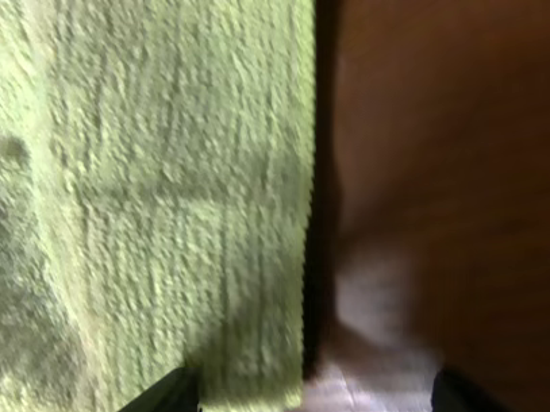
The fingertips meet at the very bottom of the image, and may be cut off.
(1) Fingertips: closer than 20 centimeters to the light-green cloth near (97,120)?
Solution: Yes.
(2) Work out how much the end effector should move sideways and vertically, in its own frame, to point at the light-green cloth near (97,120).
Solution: 5.3 centimeters to the left, 5.4 centimeters up.
